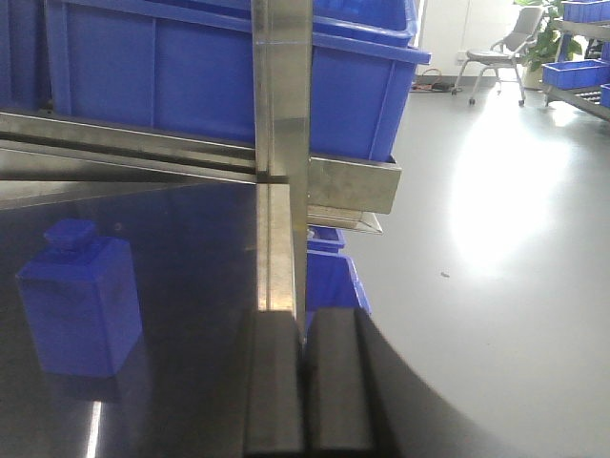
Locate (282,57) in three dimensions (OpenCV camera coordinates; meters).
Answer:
(-0.023, -0.165, 0.500)

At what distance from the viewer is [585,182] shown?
2310 millimetres

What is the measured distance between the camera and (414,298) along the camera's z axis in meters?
1.479

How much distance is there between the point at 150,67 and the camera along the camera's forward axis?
570mm

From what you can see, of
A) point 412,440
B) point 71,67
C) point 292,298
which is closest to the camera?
point 412,440

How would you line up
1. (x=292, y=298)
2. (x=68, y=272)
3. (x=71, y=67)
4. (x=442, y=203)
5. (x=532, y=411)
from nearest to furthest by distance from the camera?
(x=68, y=272) → (x=292, y=298) → (x=71, y=67) → (x=532, y=411) → (x=442, y=203)

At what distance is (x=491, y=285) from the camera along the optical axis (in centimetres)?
154.7

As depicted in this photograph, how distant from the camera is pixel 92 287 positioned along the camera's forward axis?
0.831 ft

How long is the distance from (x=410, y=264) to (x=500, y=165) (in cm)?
117.3

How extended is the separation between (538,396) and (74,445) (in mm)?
1172

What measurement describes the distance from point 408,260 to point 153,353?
1.456 meters

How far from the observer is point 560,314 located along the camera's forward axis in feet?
4.673

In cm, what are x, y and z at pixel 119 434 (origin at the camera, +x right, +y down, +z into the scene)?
(-9.6, 11.5, 24.7)

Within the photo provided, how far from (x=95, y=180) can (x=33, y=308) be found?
32.1 cm

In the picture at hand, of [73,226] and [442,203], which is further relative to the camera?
[442,203]

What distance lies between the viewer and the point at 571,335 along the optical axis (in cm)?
134.3

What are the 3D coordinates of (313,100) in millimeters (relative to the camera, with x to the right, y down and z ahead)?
(11, -143, 597)

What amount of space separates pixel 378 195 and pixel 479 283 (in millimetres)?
1077

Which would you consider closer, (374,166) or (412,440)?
(412,440)

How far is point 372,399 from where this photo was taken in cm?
8.3

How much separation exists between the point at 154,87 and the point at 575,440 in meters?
1.114

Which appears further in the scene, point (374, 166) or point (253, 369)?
point (374, 166)

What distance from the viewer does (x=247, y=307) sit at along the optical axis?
344mm
